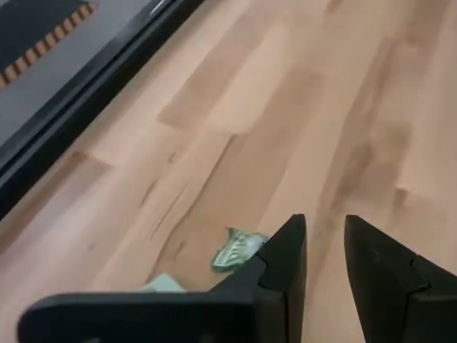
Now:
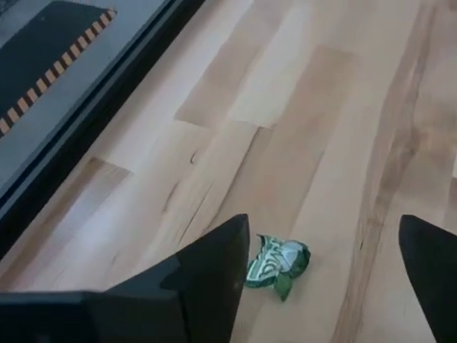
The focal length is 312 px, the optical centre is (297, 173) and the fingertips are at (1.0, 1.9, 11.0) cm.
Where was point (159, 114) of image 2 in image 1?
[142, 116]
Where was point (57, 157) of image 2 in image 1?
[47, 144]
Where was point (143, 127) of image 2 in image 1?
[126, 126]
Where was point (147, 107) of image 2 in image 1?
[131, 108]
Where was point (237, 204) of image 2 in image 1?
[209, 202]
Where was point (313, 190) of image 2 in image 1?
[278, 192]
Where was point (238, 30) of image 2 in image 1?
[221, 44]
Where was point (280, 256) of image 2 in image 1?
[245, 246]
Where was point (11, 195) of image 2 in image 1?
[2, 174]
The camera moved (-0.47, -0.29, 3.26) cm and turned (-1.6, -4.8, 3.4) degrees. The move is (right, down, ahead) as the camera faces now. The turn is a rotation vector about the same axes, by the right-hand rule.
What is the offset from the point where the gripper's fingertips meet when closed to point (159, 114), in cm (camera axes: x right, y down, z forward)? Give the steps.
Same point in image 1: (142, 116)
Lens distortion: small
With the camera's turn undone = (142, 116) rotated by (1.6, 4.8, -3.4) degrees = (169, 118)
Shift in x = 169 - 159 = 10 px
Pixels from centre = 169 - 297 = -128 px
Depth = (focal length × move right - pixels from centre × move ahead) / shift = (312 × (-0.47) - (-128) × 3.26) / 10 = (-146.64 - (-417.28)) / 10 = 270.64 / 10 = 27.1 cm
Right of the camera = (x - centre x) × depth / focal length = (159 - 297) × 27.1 / 312 = -12.0 cm
Down from the camera = (y - centre y) × depth / focal length = (114 - 173) × 27.1 / 312 = -5.1 cm
From the fingertips = (right, down, depth) - fingertips = (-12.0, -5.1, 27.1) - (1.0, 1.9, 11.0) = (-13.0, -7.0, 16.1) cm
Between the fingers? no
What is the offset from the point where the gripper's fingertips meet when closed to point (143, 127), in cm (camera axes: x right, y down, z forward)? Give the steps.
Same point in image 1: (126, 126)
Lens distortion: small
With the camera's turn undone = (126, 126) rotated by (1.6, 4.8, -3.4) degrees = (155, 128)
Shift in x = 155 - 143 = 12 px
Pixels from centre = 155 - 297 = -142 px
Depth = (focal length × move right - pixels from centre × move ahead) / shift = (312 × (-0.47) - (-142) × 3.26) / 12 = (-146.64 - (-462.92)) / 12 = 316.28 / 12 = 26.4 cm
Right of the camera ≈ -13.1 cm
Down from the camera ≈ -4.0 cm
From the fingertips = (right, down, depth) - fingertips = (-13.1, -4.0, 26.4) - (1.0, 1.9, 11.0) = (-14.1, -5.9, 15.4) cm
Between the fingers? no
